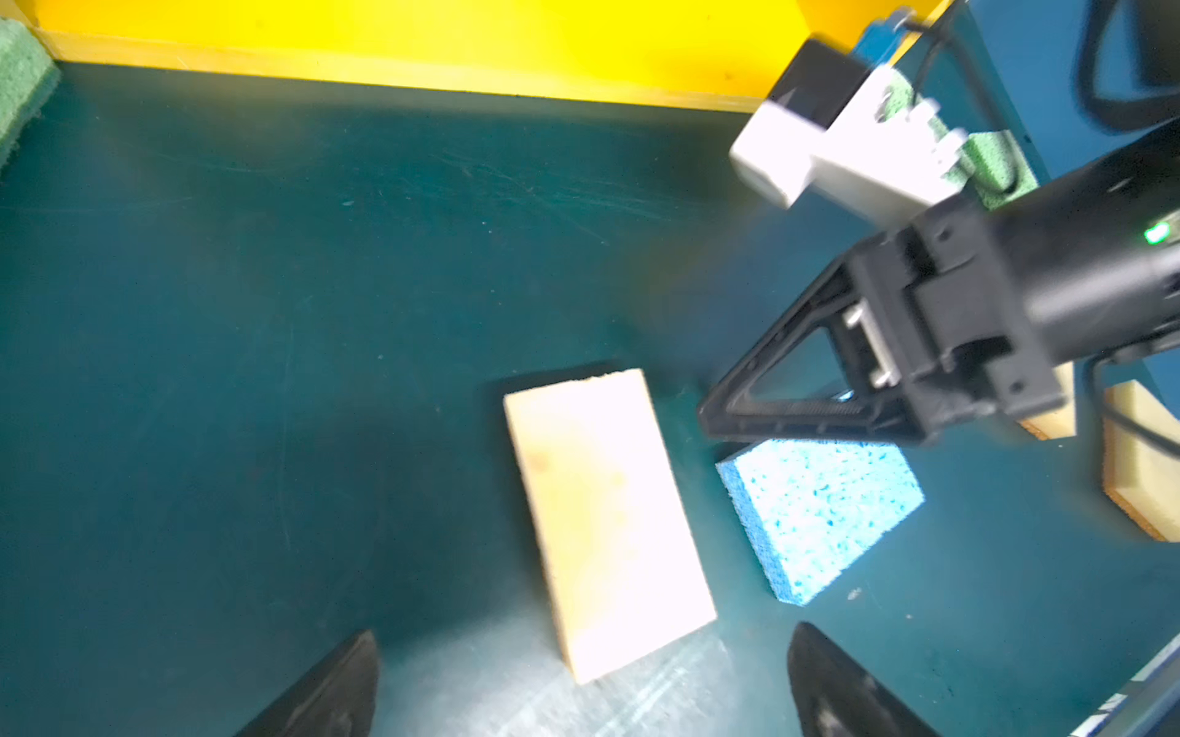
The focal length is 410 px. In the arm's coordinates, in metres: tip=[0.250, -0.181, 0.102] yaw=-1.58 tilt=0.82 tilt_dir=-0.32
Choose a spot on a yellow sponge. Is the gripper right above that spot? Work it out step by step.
Yellow sponge: at (607, 510)
Where the gripper would land: (506, 595)
Error right in the picture ≈ 0.039 m
Error up in the picture ≈ 0.032 m
Picture right, in the arm's axes = (cos(yaw), sin(yaw)) = (cos(-1.58), sin(-1.58)) = (-0.009, -1.000)
Picture up, in the arm's axes = (-sin(yaw), cos(yaw)) = (1.000, -0.009)
Move = error right × picture right + error up × picture up = 0.039 × (-0.009, -1.000) + 0.032 × (1.000, -0.009) = (0.032, -0.039) m
Goal = tip + move = (0.250, -0.181) + (0.032, -0.039) = (0.282, -0.220) m
Length of the move = √(0.032² + (-0.039)²) = 0.050 m
Lined up (within 0.02 m)? 0.050 ≥ 0.02, so no
